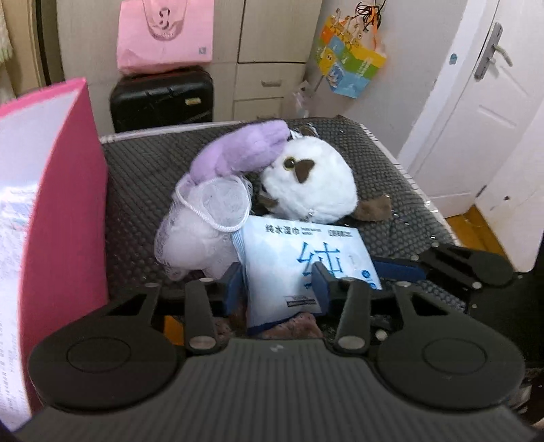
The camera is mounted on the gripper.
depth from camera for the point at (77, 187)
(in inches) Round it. The camera is 5 in from the point at (77, 187).
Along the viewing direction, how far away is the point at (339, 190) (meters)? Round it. I'd estimate 0.20 m.
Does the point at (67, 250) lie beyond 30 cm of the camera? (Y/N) N
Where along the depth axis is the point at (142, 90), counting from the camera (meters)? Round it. It's roughly 0.63 m from the lens.
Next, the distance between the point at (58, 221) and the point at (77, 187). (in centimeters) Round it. I get 5 cm.
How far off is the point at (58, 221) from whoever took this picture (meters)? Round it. That's 0.10 m.
